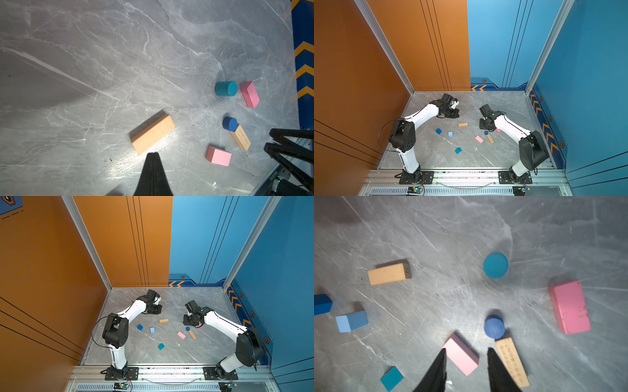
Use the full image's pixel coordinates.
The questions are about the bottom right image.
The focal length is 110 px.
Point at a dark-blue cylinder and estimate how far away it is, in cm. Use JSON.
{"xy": [493, 326], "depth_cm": 16.0}
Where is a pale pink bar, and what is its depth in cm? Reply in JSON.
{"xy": [460, 354], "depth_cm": 17.8}
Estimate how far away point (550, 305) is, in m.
0.154
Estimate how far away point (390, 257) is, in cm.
19.8
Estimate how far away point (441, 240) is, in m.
0.174
